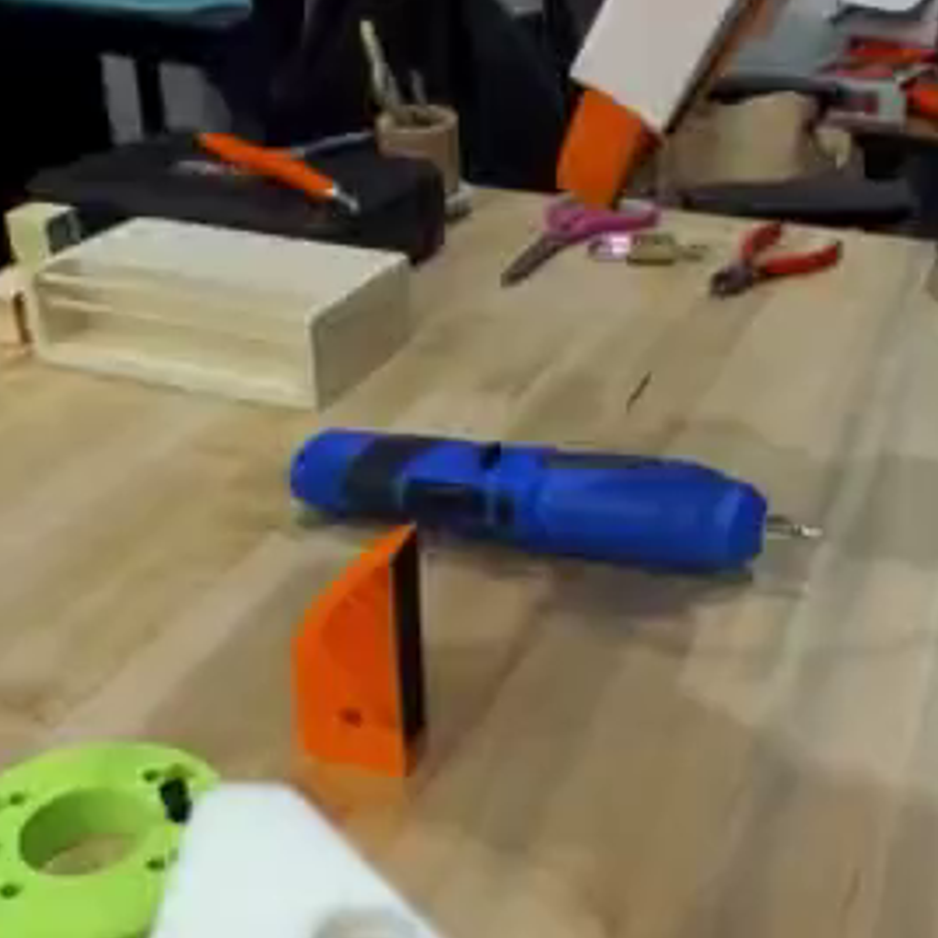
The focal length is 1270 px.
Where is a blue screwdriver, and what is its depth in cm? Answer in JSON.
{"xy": [635, 509], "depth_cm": 51.3}
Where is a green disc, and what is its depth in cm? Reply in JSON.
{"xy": [57, 845], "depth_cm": 38.9}
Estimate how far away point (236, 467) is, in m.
0.618
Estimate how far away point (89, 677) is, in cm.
47.1
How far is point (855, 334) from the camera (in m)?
0.767
